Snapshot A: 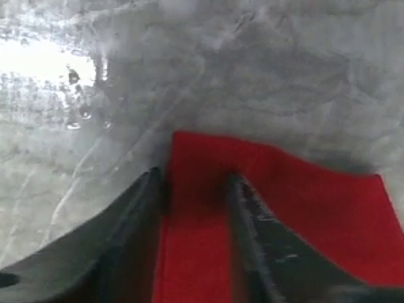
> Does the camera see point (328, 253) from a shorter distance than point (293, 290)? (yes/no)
No
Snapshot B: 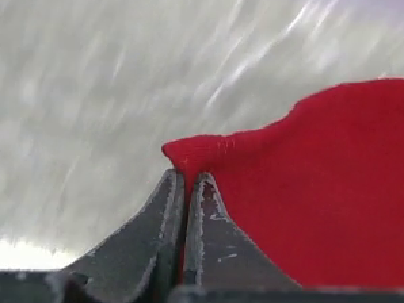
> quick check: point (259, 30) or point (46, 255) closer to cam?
point (46, 255)
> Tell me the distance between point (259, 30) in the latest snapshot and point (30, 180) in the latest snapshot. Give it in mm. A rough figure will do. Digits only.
278
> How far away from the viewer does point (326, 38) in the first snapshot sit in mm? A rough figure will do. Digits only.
133
